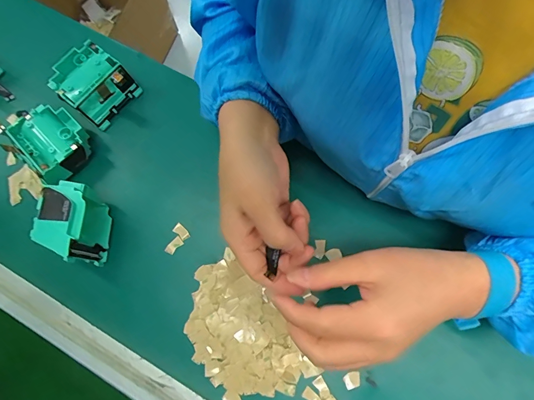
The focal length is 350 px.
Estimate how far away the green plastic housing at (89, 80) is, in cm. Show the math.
Edges: (63, 56), (118, 111)
True size ≈ 9.2 cm
Size in the image = √((118 - 63)² + (111 - 56)²) = 78 px
Depth = focal length × true size / size in the image = 350 × 9.2 / 78 = 41.3 cm
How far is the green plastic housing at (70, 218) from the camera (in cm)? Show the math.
Edges: (33, 219), (110, 234)
True size ≈ 8.0 cm
Size in the image = √((110 - 33)² + (234 - 219)²) = 78 px
Depth = focal length × true size / size in the image = 350 × 8.0 / 78 = 35.9 cm
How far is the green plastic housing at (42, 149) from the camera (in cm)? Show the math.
Edges: (20, 111), (79, 170)
True size ≈ 9.3 cm
Size in the image = √((79 - 20)² + (170 - 111)²) = 83 px
Depth = focal length × true size / size in the image = 350 × 9.3 / 83 = 39.2 cm
